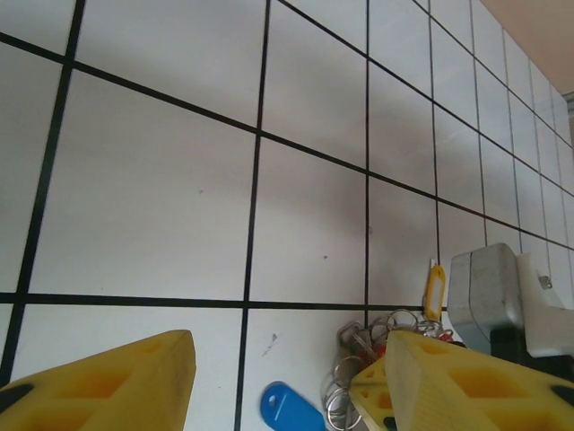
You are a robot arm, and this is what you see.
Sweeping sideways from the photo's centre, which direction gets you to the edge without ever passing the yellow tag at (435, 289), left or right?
left

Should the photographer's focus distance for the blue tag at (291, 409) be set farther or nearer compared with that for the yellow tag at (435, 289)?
nearer

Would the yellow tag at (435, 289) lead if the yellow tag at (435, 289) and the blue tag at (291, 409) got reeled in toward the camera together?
no

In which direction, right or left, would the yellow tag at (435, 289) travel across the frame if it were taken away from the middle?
right

